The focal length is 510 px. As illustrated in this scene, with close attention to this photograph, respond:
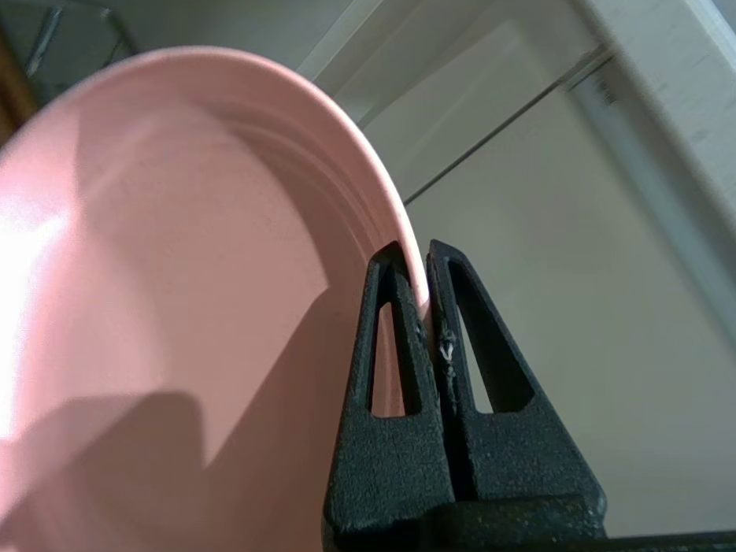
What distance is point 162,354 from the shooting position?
0.671ft

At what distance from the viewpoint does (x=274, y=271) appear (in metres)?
0.186

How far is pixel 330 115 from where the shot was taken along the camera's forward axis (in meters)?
0.143

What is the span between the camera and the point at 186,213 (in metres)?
0.200

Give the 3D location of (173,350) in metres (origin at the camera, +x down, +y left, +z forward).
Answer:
(0.029, 0.075, 0.203)

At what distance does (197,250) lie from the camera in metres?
0.199

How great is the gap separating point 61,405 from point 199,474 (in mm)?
67

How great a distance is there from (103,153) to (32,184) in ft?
0.096

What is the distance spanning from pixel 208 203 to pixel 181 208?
0.013 metres

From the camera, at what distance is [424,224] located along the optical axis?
0.366 metres

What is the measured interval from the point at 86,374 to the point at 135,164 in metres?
0.087

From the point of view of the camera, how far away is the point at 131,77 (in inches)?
6.89

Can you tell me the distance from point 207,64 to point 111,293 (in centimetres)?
10.2

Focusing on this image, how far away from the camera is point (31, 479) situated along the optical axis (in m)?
0.199

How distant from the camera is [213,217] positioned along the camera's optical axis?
0.196 metres

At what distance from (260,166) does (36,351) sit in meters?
0.122

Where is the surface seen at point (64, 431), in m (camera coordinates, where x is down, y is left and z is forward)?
(0.062, 0.120, 0.208)

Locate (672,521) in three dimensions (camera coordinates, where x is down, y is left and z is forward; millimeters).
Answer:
(153, -190, 310)
